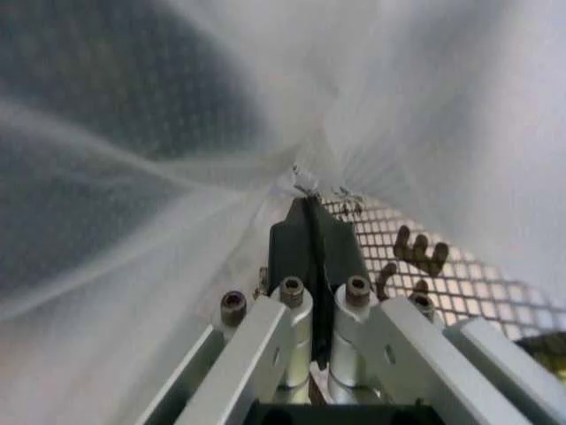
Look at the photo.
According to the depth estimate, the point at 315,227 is 12 cm from the camera.
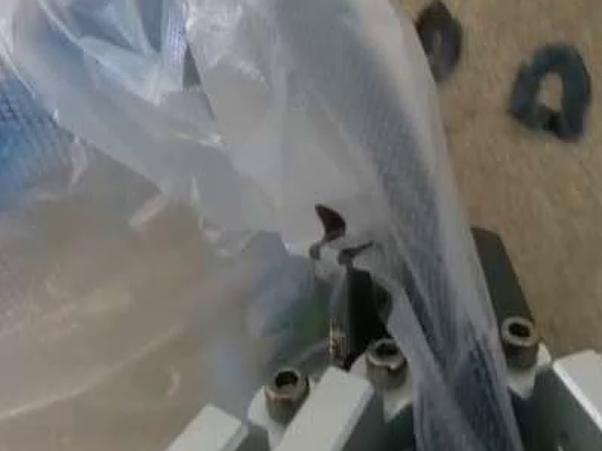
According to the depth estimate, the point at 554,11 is 37 cm from the camera.
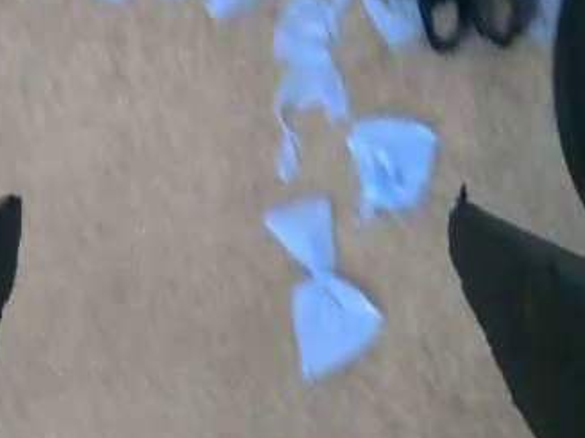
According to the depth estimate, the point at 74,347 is 40 cm from the camera.
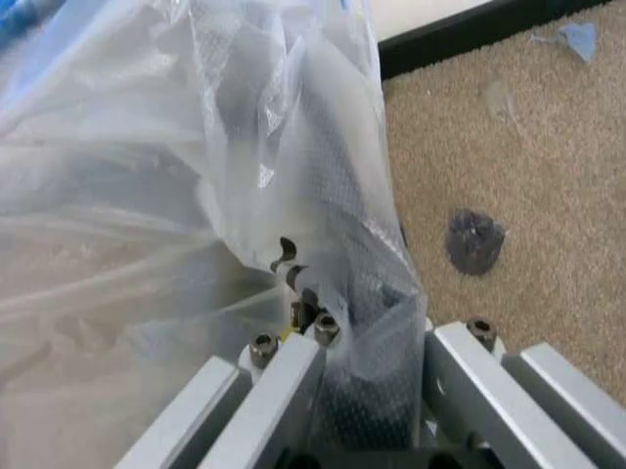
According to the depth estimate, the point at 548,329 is 33 cm from the camera.
